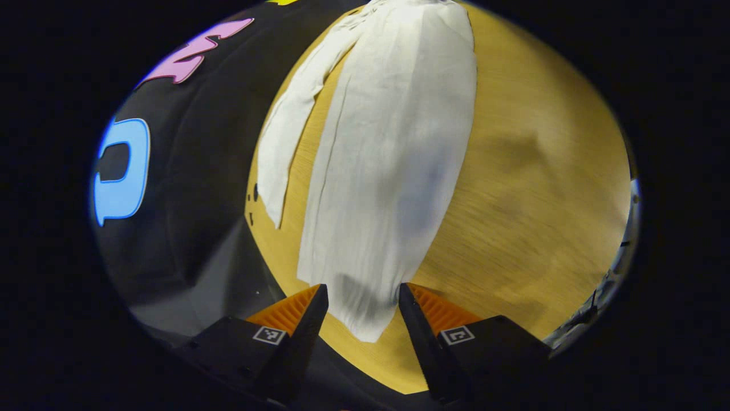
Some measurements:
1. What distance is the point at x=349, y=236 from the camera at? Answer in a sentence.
The depth of the point at x=349, y=236 is 17.4 centimetres.
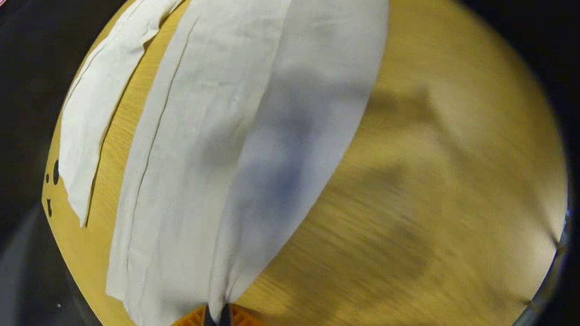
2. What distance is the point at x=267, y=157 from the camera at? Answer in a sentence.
The depth of the point at x=267, y=157 is 12.2 centimetres.
